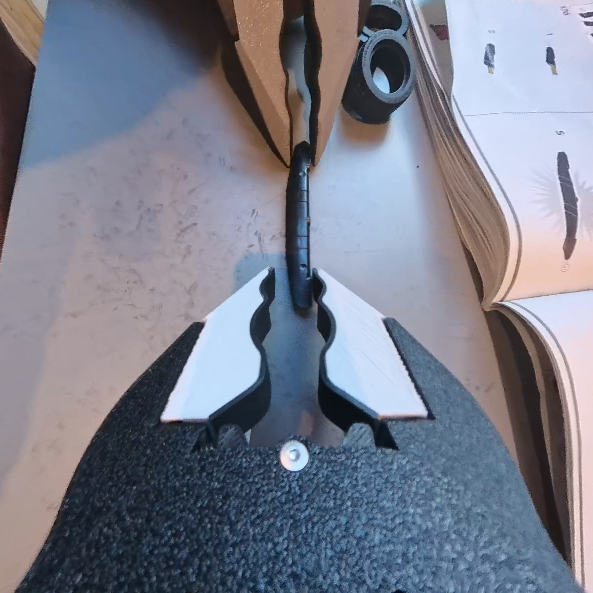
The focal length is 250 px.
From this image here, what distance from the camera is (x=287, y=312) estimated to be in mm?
150

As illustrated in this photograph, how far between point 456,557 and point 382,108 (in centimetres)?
21.5

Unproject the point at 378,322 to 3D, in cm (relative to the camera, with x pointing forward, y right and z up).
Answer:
(9.5, 3.1, -1.0)

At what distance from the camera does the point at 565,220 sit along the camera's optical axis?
0.458 feet

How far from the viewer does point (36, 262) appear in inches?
5.76

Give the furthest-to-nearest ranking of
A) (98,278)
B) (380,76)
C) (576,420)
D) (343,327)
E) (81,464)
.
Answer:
(380,76) > (98,278) > (576,420) > (343,327) > (81,464)

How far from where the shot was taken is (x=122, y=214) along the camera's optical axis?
15.7cm

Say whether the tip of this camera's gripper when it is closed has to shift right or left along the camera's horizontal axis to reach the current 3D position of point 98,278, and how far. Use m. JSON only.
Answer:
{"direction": "left", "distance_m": 0.116}

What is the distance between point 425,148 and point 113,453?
23.5cm

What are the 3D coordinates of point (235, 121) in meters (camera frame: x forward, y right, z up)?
(0.177, -0.044, 0.125)

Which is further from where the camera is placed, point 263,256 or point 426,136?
point 426,136

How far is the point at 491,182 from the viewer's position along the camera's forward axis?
0.143 m

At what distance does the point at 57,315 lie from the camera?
0.462 feet

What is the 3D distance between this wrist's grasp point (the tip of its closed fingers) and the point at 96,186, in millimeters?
140

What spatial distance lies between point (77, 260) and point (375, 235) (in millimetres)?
185

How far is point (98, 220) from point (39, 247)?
0.036 metres

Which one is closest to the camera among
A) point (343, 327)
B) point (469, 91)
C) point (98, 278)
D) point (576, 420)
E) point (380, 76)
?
point (343, 327)

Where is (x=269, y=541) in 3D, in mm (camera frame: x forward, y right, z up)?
(41, -4, -40)

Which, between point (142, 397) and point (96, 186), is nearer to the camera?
point (142, 397)

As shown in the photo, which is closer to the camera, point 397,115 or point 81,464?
point 81,464

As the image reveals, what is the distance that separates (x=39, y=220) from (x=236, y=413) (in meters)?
0.183

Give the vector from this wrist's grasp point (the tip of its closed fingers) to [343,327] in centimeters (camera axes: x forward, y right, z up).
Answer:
(-6.1, 1.8, -2.5)

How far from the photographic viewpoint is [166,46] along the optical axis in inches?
7.37

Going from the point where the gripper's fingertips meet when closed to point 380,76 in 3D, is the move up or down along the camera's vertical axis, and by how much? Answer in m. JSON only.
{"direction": "up", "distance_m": 0.157}

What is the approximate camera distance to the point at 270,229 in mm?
162

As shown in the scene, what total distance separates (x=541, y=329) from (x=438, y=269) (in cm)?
5.9

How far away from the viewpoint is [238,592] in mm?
36
